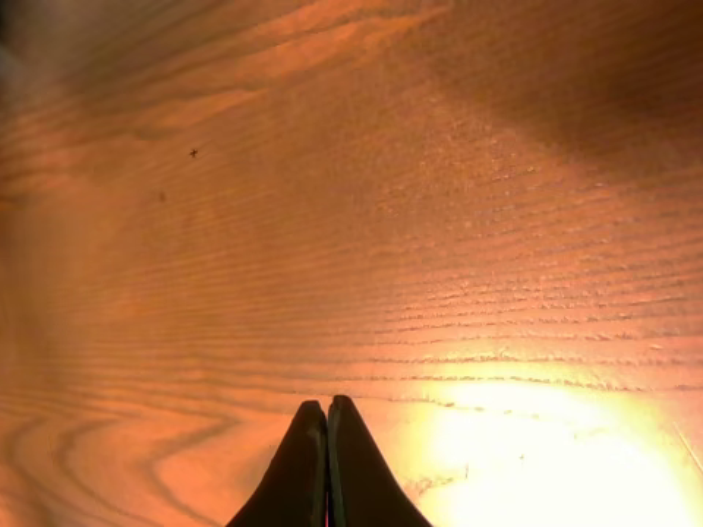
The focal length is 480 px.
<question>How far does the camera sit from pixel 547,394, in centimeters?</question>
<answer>20.0 centimeters</answer>
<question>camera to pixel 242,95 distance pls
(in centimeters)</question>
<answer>25.8 centimeters</answer>
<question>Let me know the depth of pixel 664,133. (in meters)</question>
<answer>0.173 meters</answer>
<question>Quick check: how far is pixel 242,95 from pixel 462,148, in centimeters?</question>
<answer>12.7 centimeters</answer>
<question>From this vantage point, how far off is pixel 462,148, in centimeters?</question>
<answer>20.6 centimeters</answer>
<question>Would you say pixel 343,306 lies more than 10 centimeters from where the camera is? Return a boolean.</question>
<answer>True</answer>
